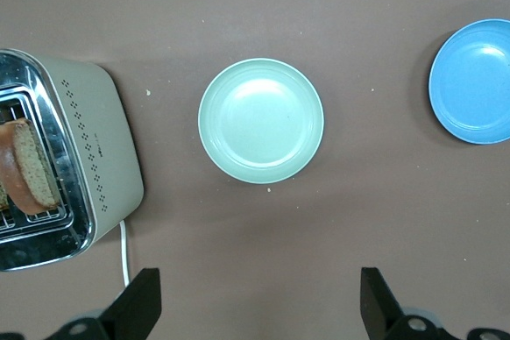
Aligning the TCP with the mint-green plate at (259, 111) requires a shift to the left.
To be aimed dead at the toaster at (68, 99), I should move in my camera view up.
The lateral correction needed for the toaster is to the left.
